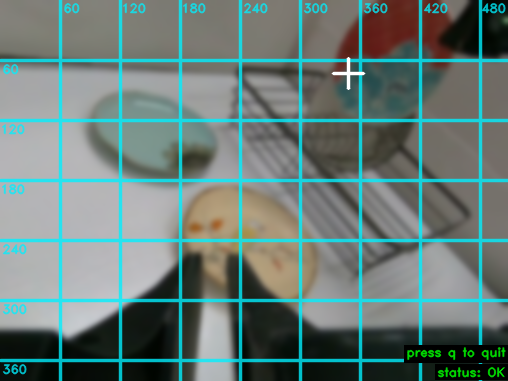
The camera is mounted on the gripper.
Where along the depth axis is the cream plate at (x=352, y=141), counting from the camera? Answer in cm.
approx. 77.6 cm
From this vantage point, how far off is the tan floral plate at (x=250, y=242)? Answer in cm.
approx. 57.4 cm
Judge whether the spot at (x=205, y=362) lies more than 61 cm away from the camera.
no
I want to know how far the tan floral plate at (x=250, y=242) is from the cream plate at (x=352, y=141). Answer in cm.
approx. 32.0 cm
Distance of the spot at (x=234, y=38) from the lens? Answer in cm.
approx. 92.8 cm
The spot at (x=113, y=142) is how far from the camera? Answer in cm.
approx. 60.0 cm
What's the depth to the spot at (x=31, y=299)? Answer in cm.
approx. 39.1 cm
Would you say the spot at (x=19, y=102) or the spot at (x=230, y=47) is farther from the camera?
the spot at (x=230, y=47)
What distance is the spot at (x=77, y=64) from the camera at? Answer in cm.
approx. 73.7 cm
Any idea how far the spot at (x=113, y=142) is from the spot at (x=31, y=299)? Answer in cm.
approx. 27.6 cm
